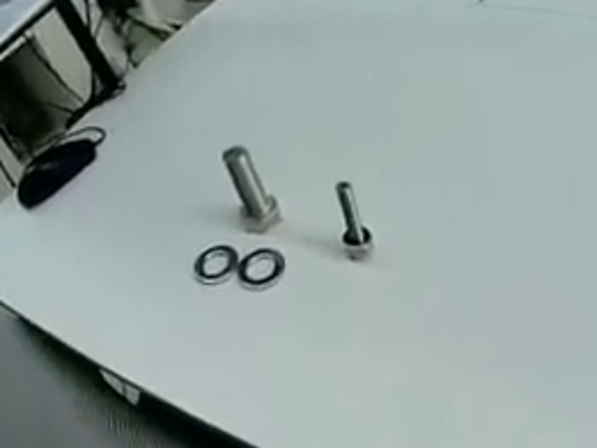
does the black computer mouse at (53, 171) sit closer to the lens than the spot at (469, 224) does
no
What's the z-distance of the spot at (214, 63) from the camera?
63.3 centimeters
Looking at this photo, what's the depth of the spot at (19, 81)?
234.0 centimeters
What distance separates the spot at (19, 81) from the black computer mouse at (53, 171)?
235.5 centimeters
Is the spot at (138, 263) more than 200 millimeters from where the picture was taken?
yes
